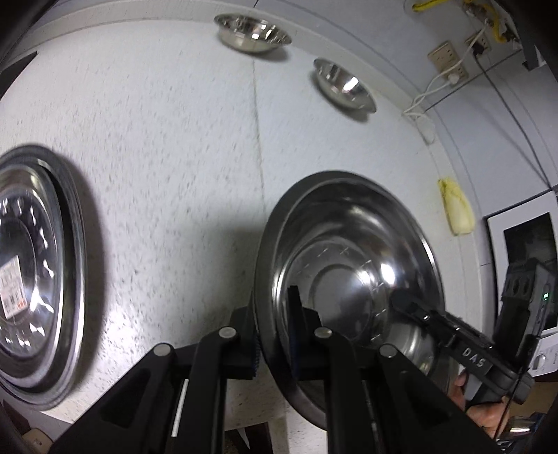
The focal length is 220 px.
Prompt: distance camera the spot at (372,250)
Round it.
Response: 18 cm

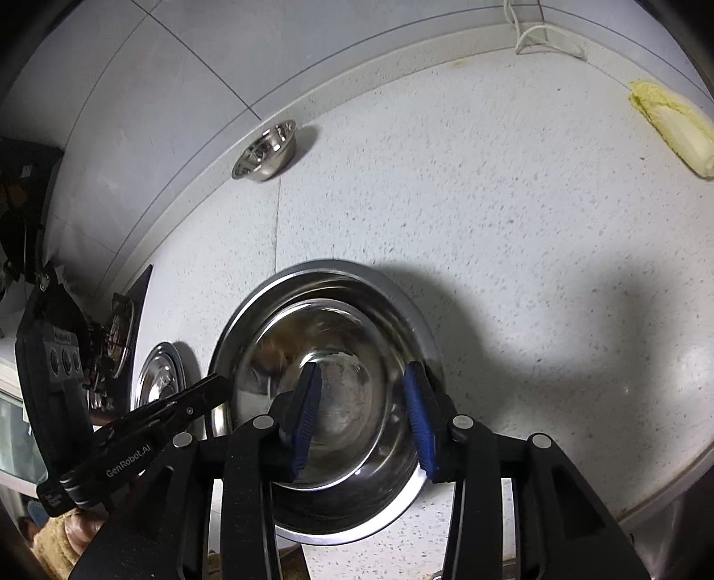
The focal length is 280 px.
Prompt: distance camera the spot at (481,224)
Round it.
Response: 19 cm

